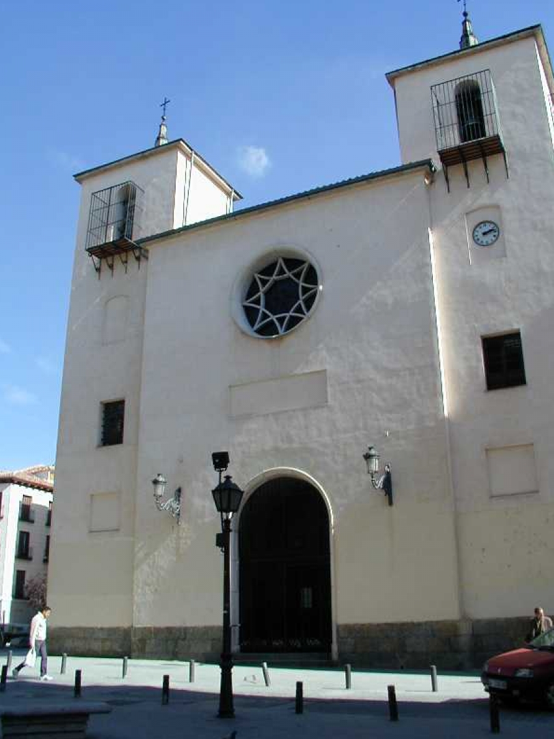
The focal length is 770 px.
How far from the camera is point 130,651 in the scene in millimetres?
20094

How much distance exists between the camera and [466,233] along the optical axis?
19377mm

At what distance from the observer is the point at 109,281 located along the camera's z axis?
971 inches

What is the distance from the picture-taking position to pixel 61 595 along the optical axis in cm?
2187

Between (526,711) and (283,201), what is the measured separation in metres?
14.9

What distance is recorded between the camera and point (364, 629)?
17301 mm

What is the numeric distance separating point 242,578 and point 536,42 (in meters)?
16.3

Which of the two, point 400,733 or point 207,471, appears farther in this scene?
point 207,471

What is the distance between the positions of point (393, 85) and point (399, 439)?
10926 millimetres

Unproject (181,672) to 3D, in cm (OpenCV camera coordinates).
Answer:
(-207, 655, 1659)

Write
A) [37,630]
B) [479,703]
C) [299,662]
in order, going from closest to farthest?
[479,703], [37,630], [299,662]

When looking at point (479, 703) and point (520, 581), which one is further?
point (520, 581)

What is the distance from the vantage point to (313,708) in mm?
11081

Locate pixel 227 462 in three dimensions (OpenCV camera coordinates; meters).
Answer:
(-0.79, 1.48, 12.18)

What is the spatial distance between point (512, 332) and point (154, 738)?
42.4ft

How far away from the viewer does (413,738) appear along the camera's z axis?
8.45 m

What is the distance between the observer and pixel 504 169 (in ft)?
64.2

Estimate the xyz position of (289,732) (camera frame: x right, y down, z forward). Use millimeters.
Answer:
(150, 4279, 9041)

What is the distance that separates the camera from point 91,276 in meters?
25.1

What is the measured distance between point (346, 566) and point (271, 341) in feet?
20.5

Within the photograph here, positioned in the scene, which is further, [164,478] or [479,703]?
[164,478]

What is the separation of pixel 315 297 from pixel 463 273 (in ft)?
13.1

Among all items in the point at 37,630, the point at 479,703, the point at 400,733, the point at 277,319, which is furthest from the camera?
the point at 277,319
